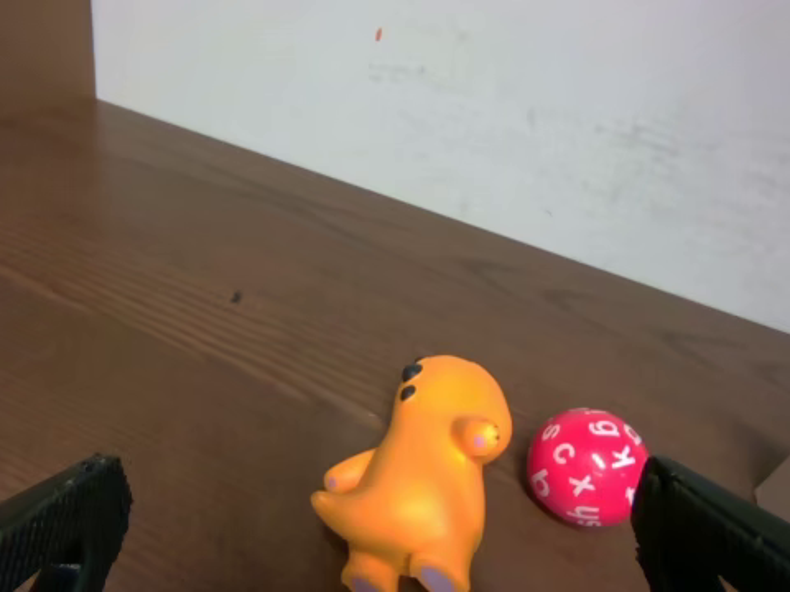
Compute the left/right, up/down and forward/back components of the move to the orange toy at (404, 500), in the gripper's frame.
0.5 in to the right / 4.0 in down / 3.6 in forward
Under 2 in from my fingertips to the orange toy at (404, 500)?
no
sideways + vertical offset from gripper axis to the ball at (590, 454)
4.5 in to the right / 5.0 in down
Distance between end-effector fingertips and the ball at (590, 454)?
8.9 in
